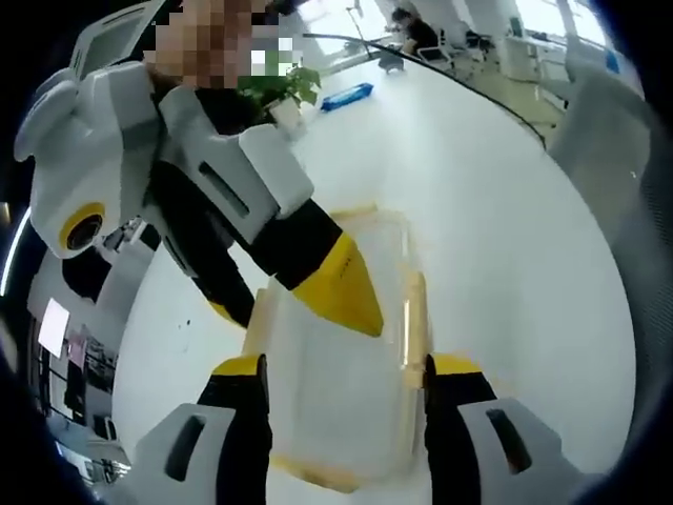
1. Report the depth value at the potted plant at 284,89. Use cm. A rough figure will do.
About 50 cm.
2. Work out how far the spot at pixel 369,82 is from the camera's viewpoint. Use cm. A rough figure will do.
About 70 cm.
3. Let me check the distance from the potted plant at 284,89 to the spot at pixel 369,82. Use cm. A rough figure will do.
About 41 cm.
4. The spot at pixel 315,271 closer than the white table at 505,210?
Yep.
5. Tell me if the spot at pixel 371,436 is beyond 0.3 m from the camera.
Nope.
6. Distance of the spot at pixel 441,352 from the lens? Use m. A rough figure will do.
About 0.15 m.
